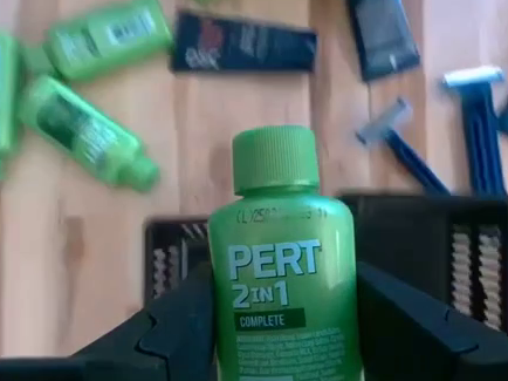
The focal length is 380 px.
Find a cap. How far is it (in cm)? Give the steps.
Location: (275, 157)
Endpoints: (231, 162), (317, 155)
Apparent size = sqrt((317 - 231)^2 + (162 - 155)^2) = 86 px
True size ≈ 2.2 cm
Depth = focal length * true size / apparent size = 380 * 2.2 / 86 = 9.7 cm
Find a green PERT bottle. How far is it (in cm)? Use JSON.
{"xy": [281, 280], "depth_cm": 8.6}
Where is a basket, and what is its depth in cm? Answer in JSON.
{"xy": [479, 252], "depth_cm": 24.2}
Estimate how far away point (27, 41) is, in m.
0.269
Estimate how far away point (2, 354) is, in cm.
26.1
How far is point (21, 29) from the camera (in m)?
0.269
